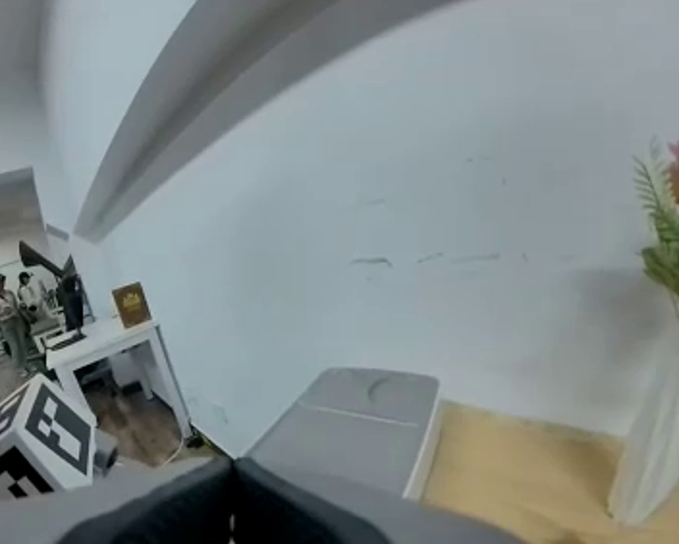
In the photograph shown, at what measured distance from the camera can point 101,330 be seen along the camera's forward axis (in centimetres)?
137.3

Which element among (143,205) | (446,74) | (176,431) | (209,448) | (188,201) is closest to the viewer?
(446,74)

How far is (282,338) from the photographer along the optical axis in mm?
750

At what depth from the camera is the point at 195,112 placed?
717mm

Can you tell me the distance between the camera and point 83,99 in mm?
825

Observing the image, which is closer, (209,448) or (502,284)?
(502,284)

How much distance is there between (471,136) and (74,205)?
2196 mm

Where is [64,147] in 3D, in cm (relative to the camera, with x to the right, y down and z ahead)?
(-161.7, -87.8, 123.8)

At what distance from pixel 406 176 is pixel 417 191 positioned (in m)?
0.030

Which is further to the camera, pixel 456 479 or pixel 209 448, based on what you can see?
pixel 209 448

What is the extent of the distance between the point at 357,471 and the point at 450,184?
40.3cm

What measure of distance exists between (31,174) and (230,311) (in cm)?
261.1

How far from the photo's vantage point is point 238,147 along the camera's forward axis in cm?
66.3

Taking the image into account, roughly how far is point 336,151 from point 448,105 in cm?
20.3

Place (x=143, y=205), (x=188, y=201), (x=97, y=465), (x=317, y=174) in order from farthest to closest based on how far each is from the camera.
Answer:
1. (x=143, y=205)
2. (x=188, y=201)
3. (x=317, y=174)
4. (x=97, y=465)

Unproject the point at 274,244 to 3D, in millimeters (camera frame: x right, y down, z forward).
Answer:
(-148, -68, 679)

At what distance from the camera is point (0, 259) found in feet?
9.529

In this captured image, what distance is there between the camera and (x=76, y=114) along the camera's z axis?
3.057ft

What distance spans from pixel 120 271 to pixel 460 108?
1960 millimetres

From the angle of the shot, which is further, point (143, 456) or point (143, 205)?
point (143, 456)

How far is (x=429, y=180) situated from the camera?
46.2cm

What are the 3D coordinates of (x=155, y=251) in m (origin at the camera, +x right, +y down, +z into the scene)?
(-0.800, -0.112, 1.118)

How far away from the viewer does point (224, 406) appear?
1103mm
